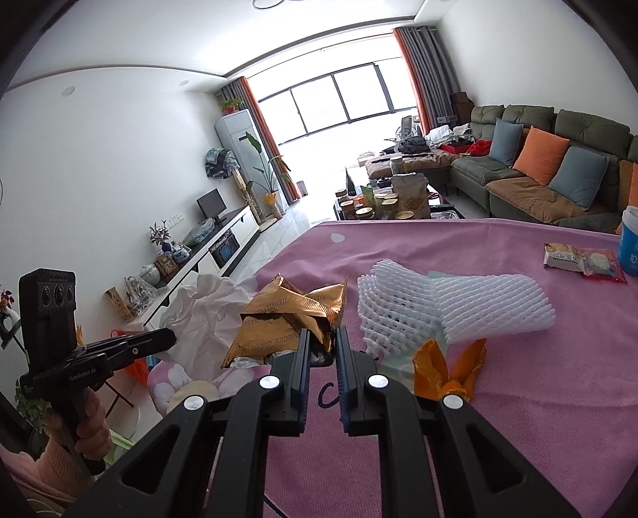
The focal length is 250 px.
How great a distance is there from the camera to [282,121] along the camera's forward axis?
4.154 meters

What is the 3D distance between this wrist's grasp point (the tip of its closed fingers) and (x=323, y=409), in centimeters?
8.0

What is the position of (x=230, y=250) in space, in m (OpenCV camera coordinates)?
(-0.922, -0.249, 2.354)

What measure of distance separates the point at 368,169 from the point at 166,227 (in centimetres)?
206.5

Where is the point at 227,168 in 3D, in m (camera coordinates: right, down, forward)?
(-1.216, -1.380, 2.779)

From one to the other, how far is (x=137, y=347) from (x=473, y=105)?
3.596 meters

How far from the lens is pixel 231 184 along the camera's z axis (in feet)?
9.985

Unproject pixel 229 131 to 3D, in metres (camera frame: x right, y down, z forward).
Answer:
(-1.263, -1.971, 2.759)

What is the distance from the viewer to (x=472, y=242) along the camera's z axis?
273 mm

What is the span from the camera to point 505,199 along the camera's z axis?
1.031 metres

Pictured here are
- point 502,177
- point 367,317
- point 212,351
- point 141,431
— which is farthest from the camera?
point 502,177

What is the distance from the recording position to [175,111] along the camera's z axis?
2.083m

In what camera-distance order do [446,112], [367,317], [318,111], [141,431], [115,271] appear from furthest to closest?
1. [318,111]
2. [446,112]
3. [115,271]
4. [141,431]
5. [367,317]

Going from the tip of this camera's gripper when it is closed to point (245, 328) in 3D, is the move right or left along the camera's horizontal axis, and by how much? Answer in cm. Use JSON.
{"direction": "left", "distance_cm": 4.7}

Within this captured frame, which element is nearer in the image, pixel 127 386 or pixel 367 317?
pixel 367 317

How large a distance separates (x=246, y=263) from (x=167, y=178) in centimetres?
127.5

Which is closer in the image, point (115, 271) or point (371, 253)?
point (371, 253)

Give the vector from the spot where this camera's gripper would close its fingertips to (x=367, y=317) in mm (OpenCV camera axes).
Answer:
(42, 3, 97)

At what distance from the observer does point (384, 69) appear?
3.256 meters

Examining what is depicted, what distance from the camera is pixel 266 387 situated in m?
0.074

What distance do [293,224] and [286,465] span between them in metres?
2.863

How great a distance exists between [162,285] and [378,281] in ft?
6.096

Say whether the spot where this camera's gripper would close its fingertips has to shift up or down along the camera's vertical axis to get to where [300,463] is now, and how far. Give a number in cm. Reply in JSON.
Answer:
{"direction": "down", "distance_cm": 10.0}

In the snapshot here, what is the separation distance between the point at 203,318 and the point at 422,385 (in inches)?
7.14

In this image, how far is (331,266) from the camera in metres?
0.335

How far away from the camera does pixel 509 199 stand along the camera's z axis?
988 mm

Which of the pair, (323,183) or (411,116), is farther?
(323,183)
